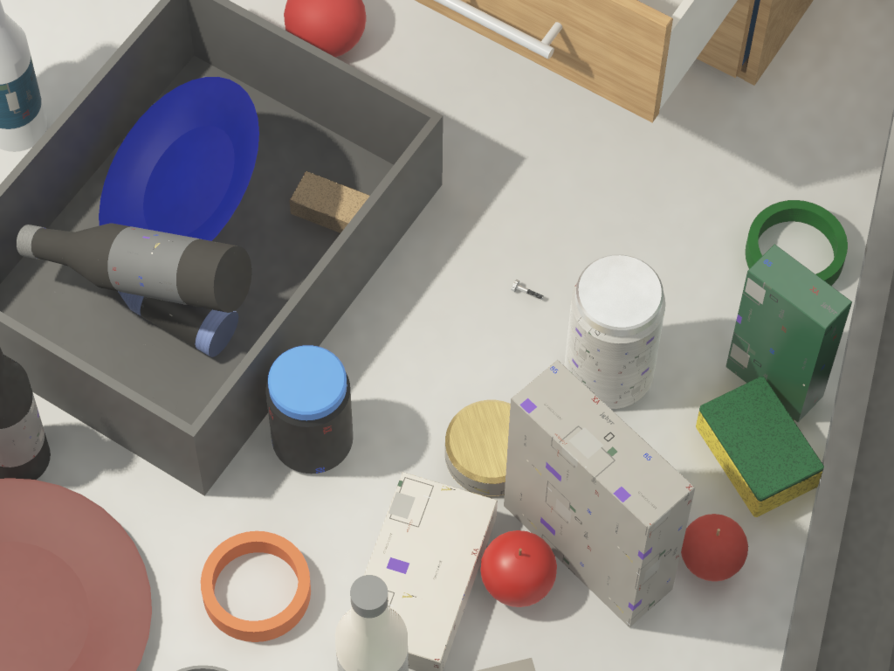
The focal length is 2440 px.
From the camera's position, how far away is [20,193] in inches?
89.26

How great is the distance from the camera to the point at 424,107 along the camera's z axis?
7.500ft

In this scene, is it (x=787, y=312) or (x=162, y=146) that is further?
(x=162, y=146)

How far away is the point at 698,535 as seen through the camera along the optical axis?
2151 mm

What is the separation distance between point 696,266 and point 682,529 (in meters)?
0.369

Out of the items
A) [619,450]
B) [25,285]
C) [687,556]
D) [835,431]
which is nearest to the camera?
[619,450]

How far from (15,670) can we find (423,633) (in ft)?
1.180

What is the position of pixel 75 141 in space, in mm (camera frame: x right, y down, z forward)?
(-352, -184, 2314)

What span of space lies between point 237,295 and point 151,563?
253 mm

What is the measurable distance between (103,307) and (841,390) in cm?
108.9

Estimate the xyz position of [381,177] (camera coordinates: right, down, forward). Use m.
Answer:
(-0.064, -0.154, 2.386)

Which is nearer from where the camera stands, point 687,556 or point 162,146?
point 687,556

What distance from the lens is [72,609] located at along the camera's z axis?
7.096ft

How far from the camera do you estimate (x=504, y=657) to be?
7.048ft

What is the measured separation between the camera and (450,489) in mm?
2185

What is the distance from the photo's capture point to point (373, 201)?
2235 mm

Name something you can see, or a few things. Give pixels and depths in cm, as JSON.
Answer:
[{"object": "bottle", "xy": [147, 263], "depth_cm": 216.9}]

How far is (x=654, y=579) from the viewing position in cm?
210.7
